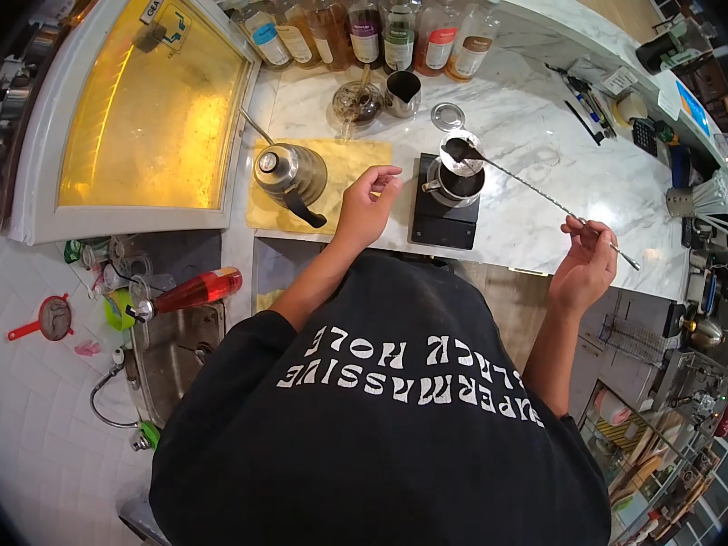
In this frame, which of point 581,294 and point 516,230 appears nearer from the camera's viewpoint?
point 581,294

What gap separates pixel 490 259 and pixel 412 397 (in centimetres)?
43.5

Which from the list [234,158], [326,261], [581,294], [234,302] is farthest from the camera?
[234,302]

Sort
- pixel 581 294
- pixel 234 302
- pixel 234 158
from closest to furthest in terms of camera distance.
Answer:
pixel 581 294 < pixel 234 158 < pixel 234 302

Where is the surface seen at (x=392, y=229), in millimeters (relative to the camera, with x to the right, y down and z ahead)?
(59, -89, 569)

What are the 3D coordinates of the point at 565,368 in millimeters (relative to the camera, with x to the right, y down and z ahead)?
(277, 129, 295)

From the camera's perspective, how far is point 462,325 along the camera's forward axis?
30.2 cm

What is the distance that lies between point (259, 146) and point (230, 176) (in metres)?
0.098

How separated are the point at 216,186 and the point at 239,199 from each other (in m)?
0.078

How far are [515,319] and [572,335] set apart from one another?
1.270 meters

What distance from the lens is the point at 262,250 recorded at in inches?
25.38

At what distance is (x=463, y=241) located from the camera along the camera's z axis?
0.542 metres

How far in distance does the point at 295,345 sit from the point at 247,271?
37.6 centimetres

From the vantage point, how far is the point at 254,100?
54.9 centimetres

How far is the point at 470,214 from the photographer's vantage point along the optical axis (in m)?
0.524

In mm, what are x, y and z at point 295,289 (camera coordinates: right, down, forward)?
(-99, 23, 396)

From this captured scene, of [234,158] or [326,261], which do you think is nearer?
[326,261]

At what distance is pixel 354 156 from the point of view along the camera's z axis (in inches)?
21.61

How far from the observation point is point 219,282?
529 mm

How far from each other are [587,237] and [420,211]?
1.075 ft

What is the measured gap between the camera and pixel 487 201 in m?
0.543

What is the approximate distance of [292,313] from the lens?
0.382 metres

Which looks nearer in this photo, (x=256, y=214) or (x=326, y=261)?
(x=326, y=261)
